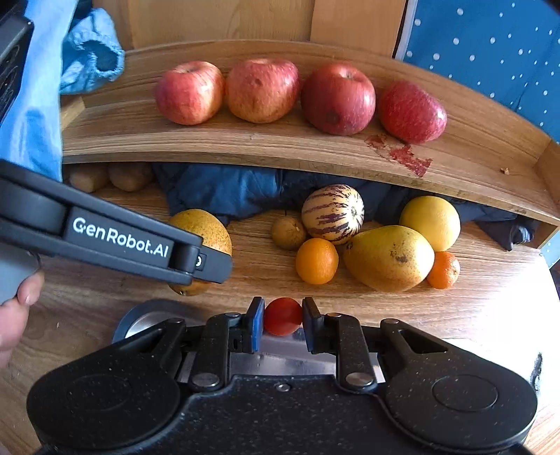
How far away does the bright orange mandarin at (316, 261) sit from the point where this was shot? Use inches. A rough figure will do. 8 inches
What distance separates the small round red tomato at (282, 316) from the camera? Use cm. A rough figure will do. 13 centimetres
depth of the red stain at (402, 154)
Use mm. 214 millimetres
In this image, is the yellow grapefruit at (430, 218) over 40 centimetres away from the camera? No
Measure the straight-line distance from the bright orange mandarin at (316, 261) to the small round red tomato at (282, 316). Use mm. 67 millimetres
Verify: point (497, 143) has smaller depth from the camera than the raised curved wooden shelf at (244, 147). No
